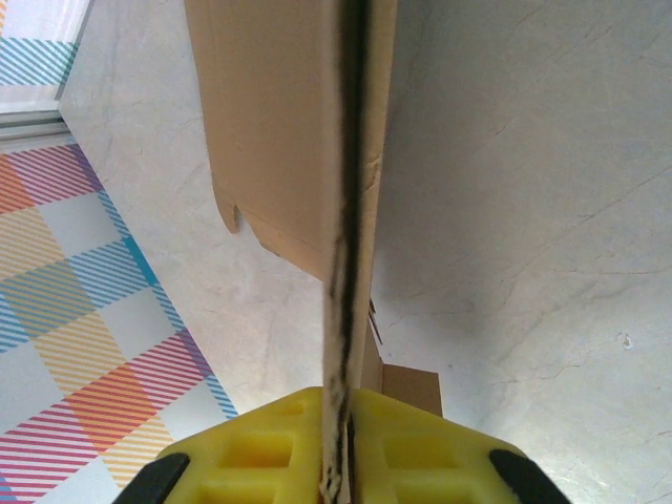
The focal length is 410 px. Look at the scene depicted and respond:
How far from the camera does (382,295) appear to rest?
383 millimetres

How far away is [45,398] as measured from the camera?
520 mm

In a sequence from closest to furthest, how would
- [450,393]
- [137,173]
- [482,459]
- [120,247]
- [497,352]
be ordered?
[482,459] < [497,352] < [450,393] < [137,173] < [120,247]

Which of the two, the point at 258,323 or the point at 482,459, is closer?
the point at 482,459

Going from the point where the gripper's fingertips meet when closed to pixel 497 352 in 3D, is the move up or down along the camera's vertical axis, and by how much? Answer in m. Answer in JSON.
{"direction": "down", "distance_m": 0.046}

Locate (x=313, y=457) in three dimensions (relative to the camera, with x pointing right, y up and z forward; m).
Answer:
(-0.003, -0.032, 0.064)

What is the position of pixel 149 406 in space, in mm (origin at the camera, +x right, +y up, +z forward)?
(-265, -224, 598)

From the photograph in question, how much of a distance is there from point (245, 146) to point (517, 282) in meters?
0.27

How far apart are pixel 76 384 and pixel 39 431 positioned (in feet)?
0.21

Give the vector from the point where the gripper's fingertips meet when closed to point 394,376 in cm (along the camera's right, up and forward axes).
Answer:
(4.8, -6.1, 22.8)

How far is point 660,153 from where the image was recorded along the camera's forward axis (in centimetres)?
23.3

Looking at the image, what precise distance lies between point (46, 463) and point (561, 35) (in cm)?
66.8

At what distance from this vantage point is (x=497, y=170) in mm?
287

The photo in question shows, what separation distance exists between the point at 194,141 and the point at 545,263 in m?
0.37

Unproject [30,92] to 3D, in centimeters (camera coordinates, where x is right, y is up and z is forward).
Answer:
(-41.6, 22.2, 56.6)

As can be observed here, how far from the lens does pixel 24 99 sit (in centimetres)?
57.1

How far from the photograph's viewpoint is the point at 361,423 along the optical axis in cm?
7.3

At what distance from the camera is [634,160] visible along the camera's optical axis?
24.1cm

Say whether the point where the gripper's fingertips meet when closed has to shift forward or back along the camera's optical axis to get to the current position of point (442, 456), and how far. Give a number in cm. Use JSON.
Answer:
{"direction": "back", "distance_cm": 2.4}

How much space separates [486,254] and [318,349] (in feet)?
0.74

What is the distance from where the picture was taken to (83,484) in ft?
1.68

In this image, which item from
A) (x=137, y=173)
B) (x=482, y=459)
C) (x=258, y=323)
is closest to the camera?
(x=482, y=459)

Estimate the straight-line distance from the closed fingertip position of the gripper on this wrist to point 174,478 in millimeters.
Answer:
42

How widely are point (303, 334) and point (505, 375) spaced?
0.22m

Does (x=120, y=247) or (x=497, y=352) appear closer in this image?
(x=497, y=352)

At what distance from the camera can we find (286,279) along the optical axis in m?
0.45
